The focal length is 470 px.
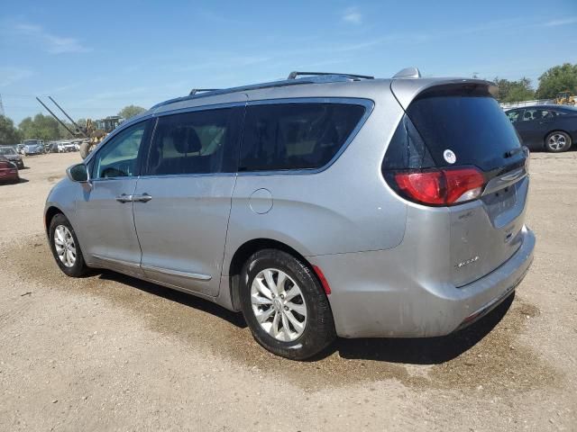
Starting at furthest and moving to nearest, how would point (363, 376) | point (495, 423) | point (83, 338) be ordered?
point (83, 338) > point (363, 376) > point (495, 423)

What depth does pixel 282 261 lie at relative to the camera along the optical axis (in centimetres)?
306

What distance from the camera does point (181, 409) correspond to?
2824 mm

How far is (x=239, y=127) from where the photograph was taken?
3461 millimetres

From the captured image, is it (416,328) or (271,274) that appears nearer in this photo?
(416,328)

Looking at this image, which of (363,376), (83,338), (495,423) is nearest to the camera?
(495,423)

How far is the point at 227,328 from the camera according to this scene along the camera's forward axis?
12.7 feet

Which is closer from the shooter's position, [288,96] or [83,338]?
[288,96]

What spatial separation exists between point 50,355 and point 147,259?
105cm

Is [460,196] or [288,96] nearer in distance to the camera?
[460,196]

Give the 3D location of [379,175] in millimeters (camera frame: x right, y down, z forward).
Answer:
(507, -224, 2652)

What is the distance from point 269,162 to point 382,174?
0.88 metres

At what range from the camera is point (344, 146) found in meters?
2.83

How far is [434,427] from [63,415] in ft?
7.10

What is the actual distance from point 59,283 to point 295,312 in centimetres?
341

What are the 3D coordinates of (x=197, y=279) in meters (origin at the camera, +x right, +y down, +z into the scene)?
(-0.71, 0.50, 3.70)

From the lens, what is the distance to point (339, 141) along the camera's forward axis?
2.87 meters

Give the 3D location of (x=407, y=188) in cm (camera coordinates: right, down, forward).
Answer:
(64, -15, 258)

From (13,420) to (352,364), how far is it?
213cm

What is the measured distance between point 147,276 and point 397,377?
7.79ft

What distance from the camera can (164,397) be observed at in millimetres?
2971

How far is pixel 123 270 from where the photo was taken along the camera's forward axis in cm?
455

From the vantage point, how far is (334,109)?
2.94m
